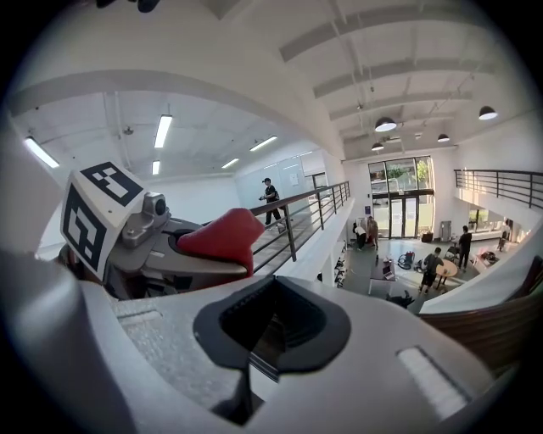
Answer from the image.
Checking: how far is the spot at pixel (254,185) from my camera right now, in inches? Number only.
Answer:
234.8
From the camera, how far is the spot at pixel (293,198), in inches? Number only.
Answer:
66.8
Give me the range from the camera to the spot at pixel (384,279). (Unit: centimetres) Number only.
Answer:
284.1
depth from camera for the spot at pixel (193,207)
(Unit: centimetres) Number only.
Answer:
524.8
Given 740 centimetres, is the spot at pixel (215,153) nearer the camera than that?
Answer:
yes
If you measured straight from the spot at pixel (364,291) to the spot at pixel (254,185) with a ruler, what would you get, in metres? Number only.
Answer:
6.123
